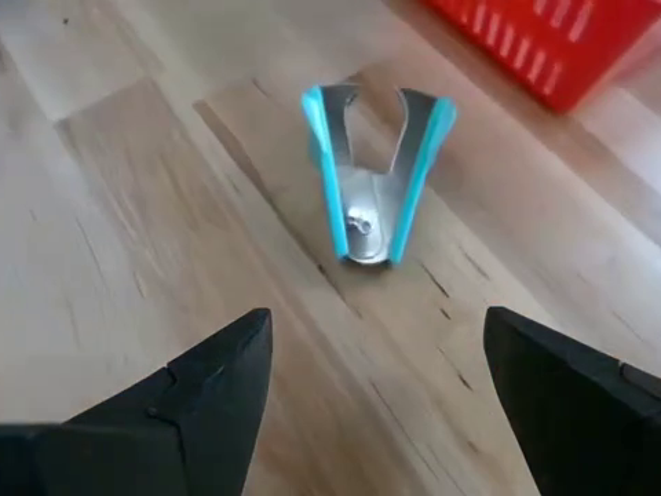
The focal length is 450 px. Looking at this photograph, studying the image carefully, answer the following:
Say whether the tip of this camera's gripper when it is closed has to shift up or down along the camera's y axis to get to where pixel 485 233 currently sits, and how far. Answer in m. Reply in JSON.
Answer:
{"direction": "up", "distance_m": 0.024}

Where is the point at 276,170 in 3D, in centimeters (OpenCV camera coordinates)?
(-1.8, -2.6, 15.1)

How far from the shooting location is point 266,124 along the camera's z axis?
15.9cm

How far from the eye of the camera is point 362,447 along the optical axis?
116mm

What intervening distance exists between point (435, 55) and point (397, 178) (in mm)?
69

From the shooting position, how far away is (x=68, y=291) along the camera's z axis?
5.27 inches

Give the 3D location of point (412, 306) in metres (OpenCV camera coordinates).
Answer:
(0.024, 0.017, 0.132)

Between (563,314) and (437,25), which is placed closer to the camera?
(563,314)

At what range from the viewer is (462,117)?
6.33 inches

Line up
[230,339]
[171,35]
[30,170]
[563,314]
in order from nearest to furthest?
[230,339], [563,314], [30,170], [171,35]

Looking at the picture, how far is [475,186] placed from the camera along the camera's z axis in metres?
0.149

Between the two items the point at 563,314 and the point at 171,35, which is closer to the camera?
the point at 563,314

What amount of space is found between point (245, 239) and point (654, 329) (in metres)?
0.126

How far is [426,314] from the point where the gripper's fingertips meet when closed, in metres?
0.026

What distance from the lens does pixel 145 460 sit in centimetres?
5.1

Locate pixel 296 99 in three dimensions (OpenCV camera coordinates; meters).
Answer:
(-0.012, -0.054, 0.164)

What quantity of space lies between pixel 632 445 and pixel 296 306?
0.294 feet

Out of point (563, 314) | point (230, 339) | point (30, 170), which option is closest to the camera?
point (230, 339)

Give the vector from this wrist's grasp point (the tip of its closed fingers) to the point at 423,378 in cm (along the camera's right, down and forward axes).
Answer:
(1.2, 1.7, 1.4)

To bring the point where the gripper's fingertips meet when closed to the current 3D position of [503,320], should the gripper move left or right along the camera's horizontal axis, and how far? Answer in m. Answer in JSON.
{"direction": "right", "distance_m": 0.024}

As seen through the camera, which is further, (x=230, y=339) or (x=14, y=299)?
(x=14, y=299)

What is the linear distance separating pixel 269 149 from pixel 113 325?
75 mm

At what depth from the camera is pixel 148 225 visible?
14.3 centimetres

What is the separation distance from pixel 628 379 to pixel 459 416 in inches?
2.30

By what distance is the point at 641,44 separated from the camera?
0.127 m

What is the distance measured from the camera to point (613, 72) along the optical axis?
5.47 inches

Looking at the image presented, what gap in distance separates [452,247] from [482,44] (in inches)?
3.31
